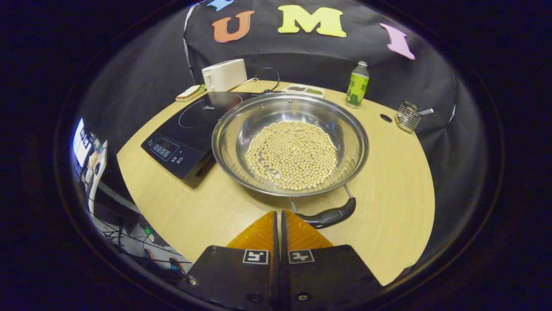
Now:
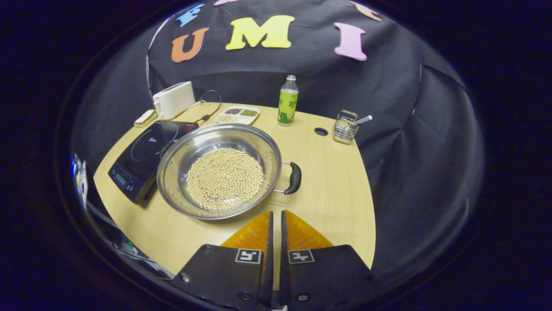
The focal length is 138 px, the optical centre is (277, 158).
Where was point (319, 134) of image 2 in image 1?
[385, 120]
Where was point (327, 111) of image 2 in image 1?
[385, 101]
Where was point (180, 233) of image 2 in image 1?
[252, 219]
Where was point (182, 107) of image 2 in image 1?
[234, 82]
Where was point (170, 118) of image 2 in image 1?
[223, 91]
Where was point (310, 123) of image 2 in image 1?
[374, 109]
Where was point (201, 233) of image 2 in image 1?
hidden
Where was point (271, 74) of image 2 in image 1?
[330, 60]
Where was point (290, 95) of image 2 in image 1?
[362, 78]
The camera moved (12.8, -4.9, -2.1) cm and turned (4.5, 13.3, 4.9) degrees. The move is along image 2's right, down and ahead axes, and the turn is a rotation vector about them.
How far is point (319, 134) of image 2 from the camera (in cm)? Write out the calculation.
Match in image 1: (385, 120)
Lens distortion: too large to triangulate
Depth ≈ 49.3 cm
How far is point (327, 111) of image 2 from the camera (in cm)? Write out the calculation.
Match in image 1: (385, 101)
Lens distortion: too large to triangulate
Depth ≈ 68.8 cm
